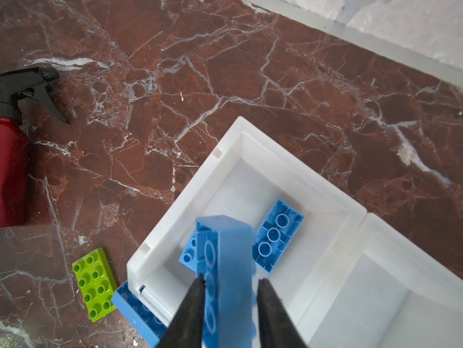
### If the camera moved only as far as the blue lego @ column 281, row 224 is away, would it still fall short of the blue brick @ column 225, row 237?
No.

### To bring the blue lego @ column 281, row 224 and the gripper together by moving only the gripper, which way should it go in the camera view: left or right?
Right.

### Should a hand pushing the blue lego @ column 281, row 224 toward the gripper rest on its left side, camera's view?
No.

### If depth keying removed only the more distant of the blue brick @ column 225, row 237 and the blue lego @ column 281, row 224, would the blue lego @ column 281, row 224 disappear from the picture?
Yes.

